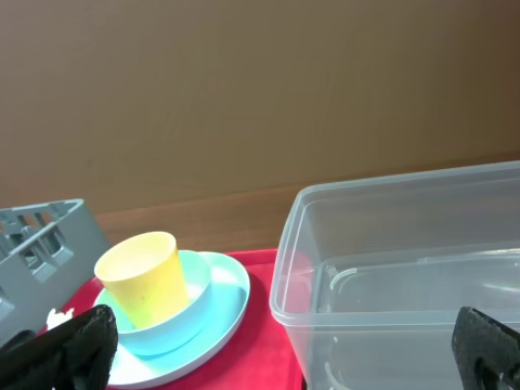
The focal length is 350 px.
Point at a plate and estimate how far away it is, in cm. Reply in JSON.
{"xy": [138, 372], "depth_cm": 30.5}
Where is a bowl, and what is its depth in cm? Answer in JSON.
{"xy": [154, 340], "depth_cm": 30.1}
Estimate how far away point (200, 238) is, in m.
0.517
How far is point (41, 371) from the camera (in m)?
0.066
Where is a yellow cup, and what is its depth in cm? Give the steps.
Location: (140, 275)
Endpoints: (113, 296), (180, 262)
Size in pixels = sqrt((180 - 113)^2 + (296 - 262)^2) = 75 px
Physical size ≈ 6.3 cm
Distance = focal length * physical size / size in pixels = 350 * 6.3 / 75 = 29.4 cm
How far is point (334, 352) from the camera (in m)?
0.229
